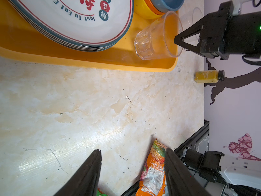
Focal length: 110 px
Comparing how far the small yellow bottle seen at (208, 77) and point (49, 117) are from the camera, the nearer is point (49, 117).
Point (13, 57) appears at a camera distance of 11 centimetres.
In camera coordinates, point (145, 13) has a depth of 24 centimetres.
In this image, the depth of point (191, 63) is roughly 49 centimetres.
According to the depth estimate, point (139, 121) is 32 centimetres from the camera.
